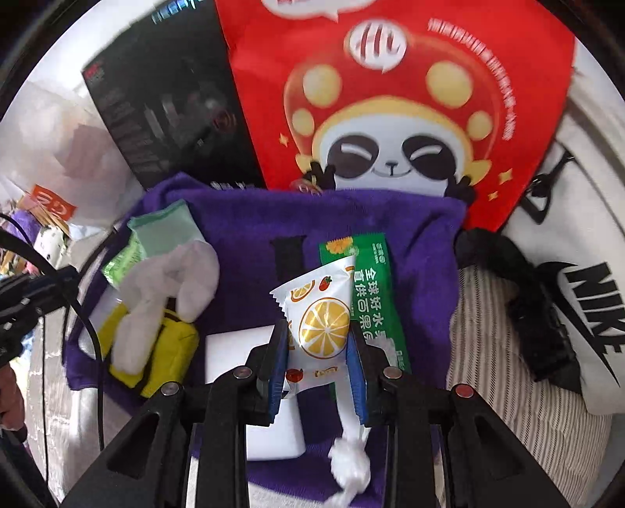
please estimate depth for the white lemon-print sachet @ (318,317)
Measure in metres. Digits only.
0.106
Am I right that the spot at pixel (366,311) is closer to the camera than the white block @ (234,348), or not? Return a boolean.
false
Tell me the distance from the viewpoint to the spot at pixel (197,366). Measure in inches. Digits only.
6.2
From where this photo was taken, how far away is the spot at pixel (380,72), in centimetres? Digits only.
10.5
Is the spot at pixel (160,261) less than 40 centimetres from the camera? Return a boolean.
true
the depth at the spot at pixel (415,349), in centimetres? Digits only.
14.2
